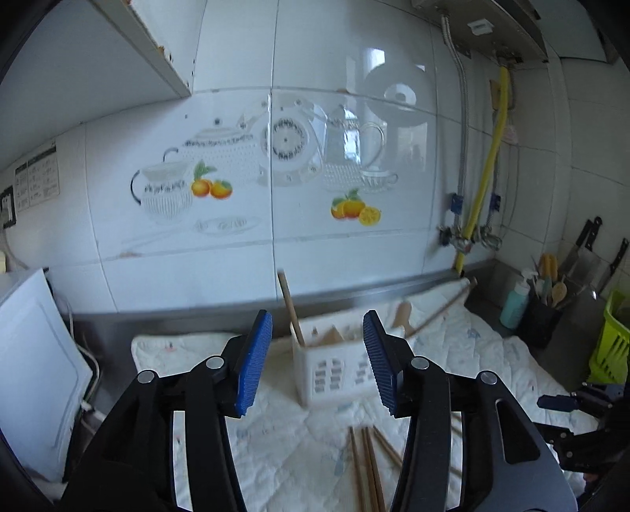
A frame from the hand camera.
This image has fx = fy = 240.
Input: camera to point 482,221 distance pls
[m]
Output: About 0.509 m from the camera.
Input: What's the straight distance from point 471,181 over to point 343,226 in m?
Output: My estimate is 0.356 m.
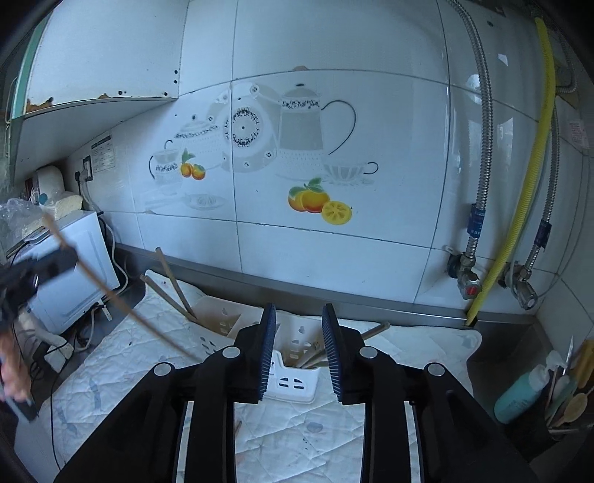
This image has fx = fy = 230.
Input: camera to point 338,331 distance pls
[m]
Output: About 0.097 m from the camera.
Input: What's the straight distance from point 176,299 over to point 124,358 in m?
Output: My estimate is 0.204 m.
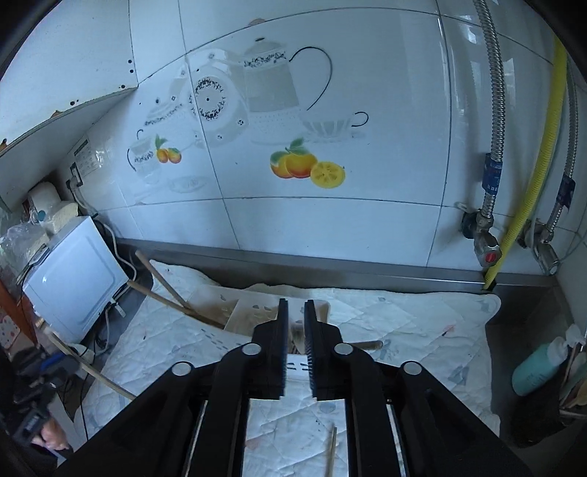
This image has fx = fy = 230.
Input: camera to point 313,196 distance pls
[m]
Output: About 0.305 m from the camera.
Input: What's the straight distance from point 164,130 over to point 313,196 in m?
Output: My estimate is 0.274 m.
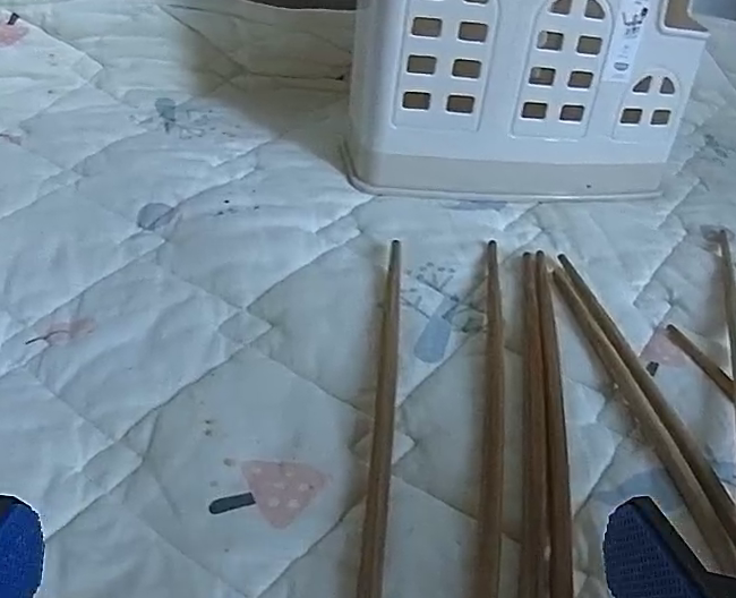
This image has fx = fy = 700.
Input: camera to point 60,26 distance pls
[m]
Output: About 0.400 m from the camera.
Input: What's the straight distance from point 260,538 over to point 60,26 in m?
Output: My estimate is 0.360 m.
